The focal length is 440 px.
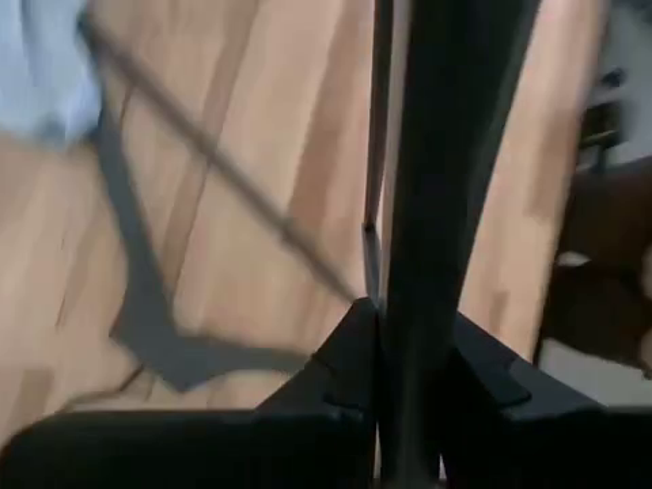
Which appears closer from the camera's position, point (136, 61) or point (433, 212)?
point (433, 212)

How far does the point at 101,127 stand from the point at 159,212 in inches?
2.75

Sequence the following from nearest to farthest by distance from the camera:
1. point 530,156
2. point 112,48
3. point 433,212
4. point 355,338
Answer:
point 433,212 < point 355,338 < point 112,48 < point 530,156

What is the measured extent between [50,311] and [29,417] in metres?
0.07

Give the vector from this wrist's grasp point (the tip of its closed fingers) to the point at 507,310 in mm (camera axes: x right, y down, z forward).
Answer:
(179, 52, 356)

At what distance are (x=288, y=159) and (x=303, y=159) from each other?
1.3 cm

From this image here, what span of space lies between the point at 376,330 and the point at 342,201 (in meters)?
0.31

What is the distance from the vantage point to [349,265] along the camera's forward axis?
1.296 feet

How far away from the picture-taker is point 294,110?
37.0 centimetres

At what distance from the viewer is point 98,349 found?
32.8cm

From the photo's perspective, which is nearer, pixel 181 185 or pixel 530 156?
pixel 181 185

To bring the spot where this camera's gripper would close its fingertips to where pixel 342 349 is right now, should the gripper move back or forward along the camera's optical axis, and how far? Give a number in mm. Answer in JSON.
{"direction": "back", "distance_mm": 31}

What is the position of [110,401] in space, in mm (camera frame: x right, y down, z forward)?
(-157, 115, 332)

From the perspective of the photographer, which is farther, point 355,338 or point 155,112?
point 155,112

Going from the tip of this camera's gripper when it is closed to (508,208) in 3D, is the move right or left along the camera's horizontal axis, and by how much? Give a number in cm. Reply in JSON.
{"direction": "right", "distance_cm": 17.7}

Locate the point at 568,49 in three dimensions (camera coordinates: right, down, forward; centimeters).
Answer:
(27.5, -22.2, 47.7)

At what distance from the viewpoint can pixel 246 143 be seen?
358 millimetres

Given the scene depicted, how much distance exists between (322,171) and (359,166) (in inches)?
1.39

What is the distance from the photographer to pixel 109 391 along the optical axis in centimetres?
33.2

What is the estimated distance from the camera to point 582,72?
1.595 feet

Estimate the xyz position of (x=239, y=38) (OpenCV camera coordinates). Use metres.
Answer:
(-0.067, -0.162, 0.352)

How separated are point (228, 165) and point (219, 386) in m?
0.18

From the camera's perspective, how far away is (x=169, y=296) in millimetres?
343

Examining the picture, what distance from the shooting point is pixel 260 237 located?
0.36 metres

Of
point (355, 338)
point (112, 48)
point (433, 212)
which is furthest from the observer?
point (112, 48)

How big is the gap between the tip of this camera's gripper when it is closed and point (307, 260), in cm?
27.5

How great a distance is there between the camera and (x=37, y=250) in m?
0.31
